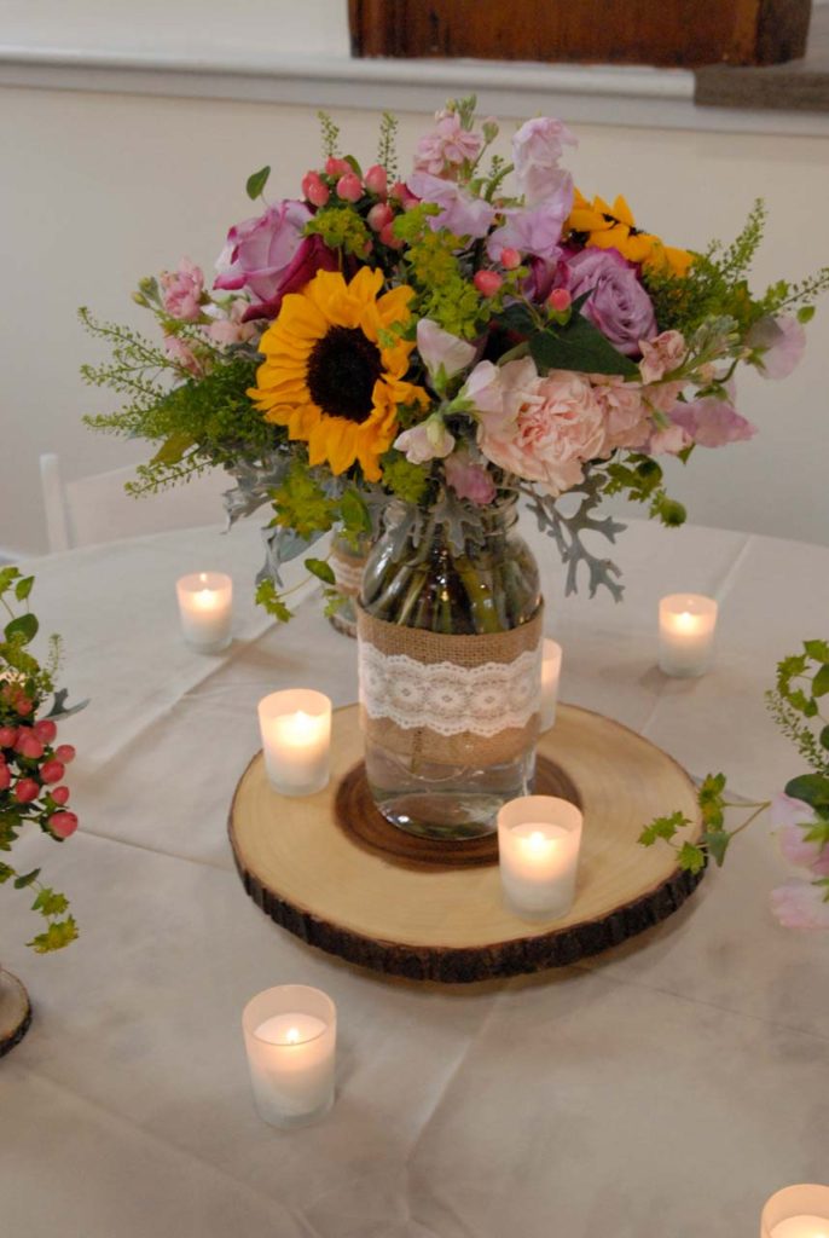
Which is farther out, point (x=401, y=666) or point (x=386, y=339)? point (x=401, y=666)
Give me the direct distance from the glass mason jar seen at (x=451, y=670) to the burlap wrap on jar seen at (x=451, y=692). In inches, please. 0.5 inches
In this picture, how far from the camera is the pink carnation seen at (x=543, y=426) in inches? 40.1 inches
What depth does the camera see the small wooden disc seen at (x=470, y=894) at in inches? 45.5 inches
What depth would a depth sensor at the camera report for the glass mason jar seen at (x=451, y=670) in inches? 45.6 inches
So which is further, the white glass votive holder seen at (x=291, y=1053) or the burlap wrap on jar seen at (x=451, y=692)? the burlap wrap on jar
